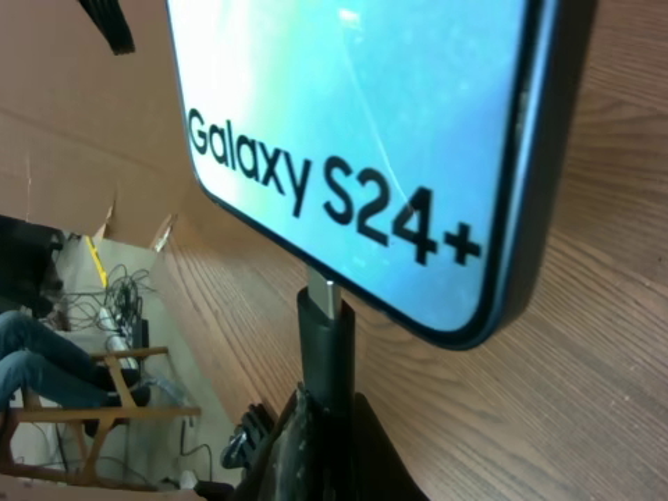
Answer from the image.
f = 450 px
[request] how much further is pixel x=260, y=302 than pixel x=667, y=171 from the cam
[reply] 28.5 cm farther.
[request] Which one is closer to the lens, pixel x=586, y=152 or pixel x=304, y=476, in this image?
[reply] Pixel x=304, y=476, I think.
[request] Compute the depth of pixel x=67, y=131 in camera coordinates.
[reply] 65.9 cm, roughly.
